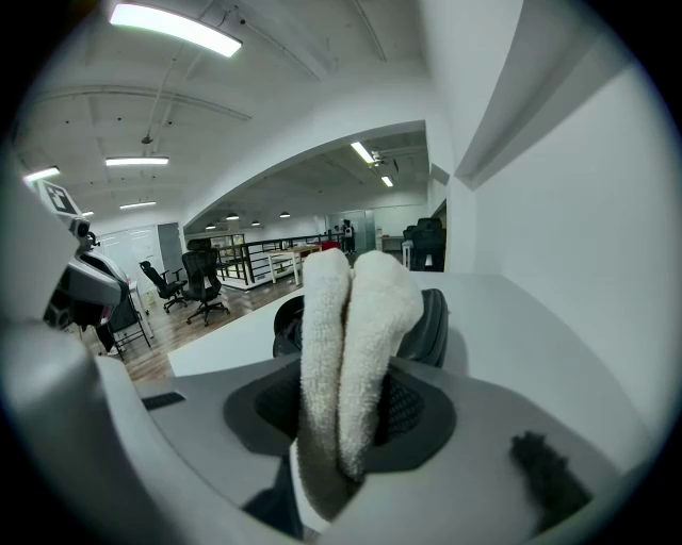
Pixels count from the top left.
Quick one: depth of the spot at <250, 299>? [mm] 2673
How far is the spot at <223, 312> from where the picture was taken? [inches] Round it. 86
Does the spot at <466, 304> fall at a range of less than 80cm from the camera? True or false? true
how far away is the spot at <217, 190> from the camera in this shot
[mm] 2898
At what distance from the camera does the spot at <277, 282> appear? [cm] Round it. 365
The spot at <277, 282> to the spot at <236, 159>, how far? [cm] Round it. 282
